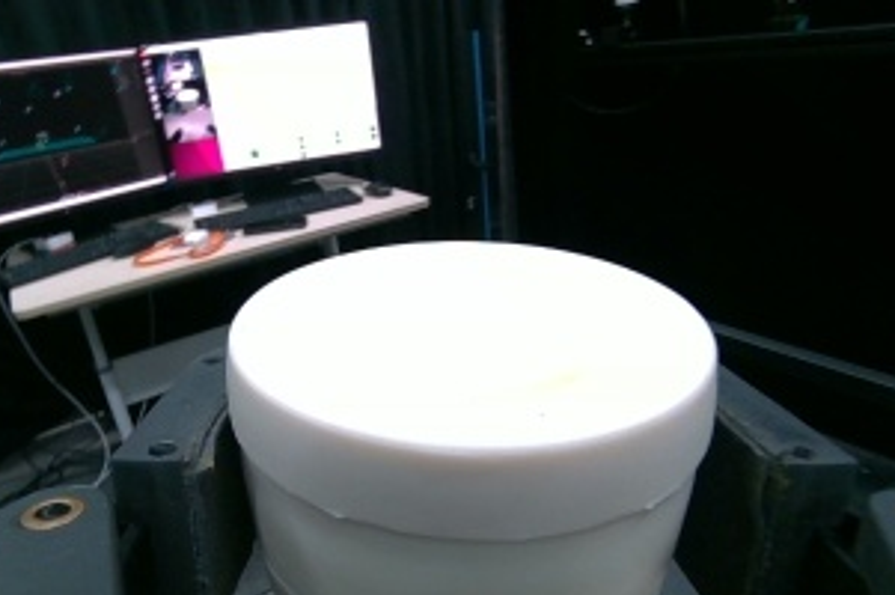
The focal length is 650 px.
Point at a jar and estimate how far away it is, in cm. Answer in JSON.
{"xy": [474, 447], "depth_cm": 5.7}
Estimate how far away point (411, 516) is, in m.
0.06
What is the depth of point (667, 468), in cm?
6.4
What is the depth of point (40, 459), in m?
1.97
